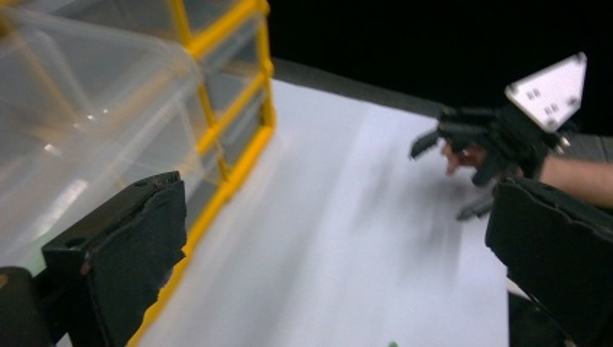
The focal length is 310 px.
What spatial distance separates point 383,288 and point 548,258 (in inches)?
12.23

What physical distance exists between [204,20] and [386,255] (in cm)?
32.4

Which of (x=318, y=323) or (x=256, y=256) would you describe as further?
(x=256, y=256)

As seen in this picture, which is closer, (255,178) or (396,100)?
(255,178)

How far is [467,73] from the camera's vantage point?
1279mm

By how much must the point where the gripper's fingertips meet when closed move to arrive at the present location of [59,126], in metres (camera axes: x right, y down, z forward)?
(-0.141, -0.032, 0.053)

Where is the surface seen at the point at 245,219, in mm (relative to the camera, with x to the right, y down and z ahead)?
(-79, 60, 411)

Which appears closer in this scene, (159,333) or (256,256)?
(159,333)

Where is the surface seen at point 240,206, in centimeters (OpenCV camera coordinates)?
(-8.7, 4.4, 42.5)

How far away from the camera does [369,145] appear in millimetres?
504

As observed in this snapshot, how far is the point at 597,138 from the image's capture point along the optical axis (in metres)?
1.352

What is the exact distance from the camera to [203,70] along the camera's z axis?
289mm

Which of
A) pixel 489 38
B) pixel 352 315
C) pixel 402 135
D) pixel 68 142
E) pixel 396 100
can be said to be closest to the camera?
pixel 68 142

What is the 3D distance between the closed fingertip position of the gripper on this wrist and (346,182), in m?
0.346

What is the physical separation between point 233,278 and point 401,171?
0.921 ft

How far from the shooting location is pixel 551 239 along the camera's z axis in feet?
0.228

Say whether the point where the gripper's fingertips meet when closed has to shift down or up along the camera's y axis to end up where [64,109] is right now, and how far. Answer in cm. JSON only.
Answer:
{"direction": "up", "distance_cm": 4.1}

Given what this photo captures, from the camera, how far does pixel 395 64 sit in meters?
1.370

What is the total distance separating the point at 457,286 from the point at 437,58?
3.815 ft

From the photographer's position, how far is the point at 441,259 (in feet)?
1.251

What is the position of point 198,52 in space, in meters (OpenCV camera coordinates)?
(-0.098, -0.111, 0.287)

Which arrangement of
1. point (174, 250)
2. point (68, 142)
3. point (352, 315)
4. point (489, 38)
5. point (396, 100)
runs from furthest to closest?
point (396, 100) > point (489, 38) > point (352, 315) > point (68, 142) > point (174, 250)

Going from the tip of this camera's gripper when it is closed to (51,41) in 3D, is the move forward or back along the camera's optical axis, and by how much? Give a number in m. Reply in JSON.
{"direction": "forward", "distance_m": 0.036}

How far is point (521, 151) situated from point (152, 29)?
0.358 m

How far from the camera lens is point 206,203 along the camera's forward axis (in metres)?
0.386

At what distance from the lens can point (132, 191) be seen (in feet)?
0.264

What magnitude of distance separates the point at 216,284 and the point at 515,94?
367 mm
